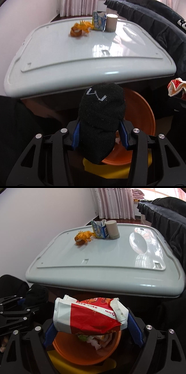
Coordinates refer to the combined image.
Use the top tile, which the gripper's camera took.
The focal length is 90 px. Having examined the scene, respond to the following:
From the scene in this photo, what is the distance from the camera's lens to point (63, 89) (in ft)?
0.583

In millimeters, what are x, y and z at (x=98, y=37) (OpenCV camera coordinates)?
(16, -196, 266)

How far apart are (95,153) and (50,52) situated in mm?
262

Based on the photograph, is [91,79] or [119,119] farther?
[91,79]

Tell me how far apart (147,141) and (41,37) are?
0.442 m

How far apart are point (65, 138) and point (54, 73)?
0.152 m

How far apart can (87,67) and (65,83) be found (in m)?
0.062

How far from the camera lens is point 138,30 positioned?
353mm

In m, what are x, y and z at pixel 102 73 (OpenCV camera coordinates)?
(0.021, -0.041, 0.185)

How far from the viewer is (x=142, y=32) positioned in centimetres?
34.5

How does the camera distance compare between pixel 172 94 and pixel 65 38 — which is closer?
pixel 172 94

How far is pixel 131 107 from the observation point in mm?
323

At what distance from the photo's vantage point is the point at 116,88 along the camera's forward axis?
94 millimetres

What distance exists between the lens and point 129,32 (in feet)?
1.030

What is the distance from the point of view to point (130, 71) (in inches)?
7.67

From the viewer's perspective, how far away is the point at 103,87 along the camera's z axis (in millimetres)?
93

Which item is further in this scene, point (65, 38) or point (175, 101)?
point (65, 38)
